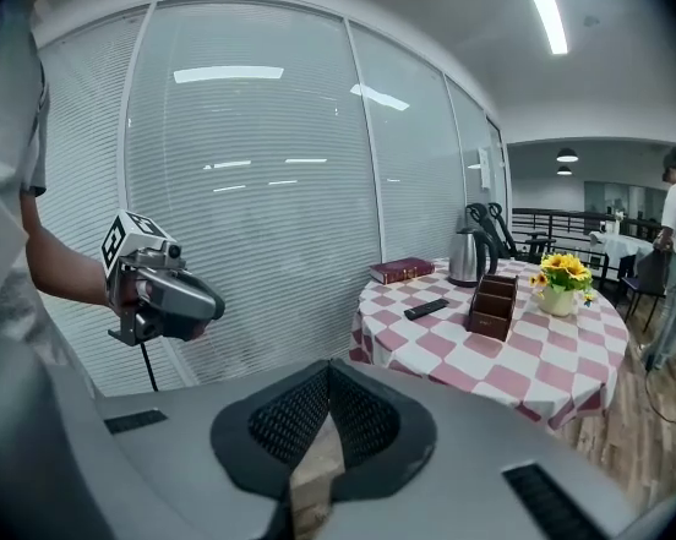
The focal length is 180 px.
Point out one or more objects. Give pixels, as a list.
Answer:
- thin black cable (150, 369)

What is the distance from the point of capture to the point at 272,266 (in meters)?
0.725

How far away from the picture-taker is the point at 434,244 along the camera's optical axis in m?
1.259

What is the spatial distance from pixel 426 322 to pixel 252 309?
0.639 m

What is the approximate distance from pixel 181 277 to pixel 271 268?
0.533 meters

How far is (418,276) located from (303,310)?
1.817 feet

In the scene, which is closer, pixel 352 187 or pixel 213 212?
pixel 213 212

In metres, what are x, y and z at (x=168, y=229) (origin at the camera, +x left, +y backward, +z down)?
(0.594, -0.505, -0.144)

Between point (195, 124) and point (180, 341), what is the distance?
0.836 m

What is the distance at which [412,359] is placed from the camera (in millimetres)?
368

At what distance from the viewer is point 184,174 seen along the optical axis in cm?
49.7

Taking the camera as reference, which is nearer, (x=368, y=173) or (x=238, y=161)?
(x=238, y=161)

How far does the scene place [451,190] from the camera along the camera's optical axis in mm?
1299

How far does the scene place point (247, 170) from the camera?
610 millimetres

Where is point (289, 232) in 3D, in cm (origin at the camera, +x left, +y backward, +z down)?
(19.7, -73.6, -15.6)

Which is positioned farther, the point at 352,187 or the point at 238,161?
the point at 352,187

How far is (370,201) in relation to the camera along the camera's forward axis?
914 mm

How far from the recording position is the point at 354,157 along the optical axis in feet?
2.706
